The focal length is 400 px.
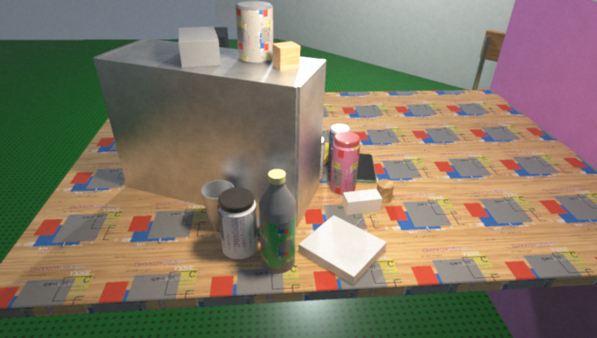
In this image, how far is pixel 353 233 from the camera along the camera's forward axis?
847 millimetres

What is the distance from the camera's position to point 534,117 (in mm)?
1381

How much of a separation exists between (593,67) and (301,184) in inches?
36.52

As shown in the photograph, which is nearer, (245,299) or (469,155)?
(245,299)

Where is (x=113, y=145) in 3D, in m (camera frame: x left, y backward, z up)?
(0.553, -1.194, 0.071)

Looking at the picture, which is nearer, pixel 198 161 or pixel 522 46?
pixel 198 161

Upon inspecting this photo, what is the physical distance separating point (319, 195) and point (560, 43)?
930 mm

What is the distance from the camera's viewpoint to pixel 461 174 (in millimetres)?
1090

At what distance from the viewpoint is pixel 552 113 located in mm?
1293

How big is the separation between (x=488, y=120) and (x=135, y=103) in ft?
3.750

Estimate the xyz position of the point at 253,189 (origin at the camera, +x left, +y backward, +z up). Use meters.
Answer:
(0.100, -0.876, -0.046)

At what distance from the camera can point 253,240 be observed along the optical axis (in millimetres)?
795

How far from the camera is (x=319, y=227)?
860 millimetres

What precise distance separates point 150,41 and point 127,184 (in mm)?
357

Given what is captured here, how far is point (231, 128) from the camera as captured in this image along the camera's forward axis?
811mm

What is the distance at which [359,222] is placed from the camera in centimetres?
91.0

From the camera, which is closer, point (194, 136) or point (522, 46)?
point (194, 136)
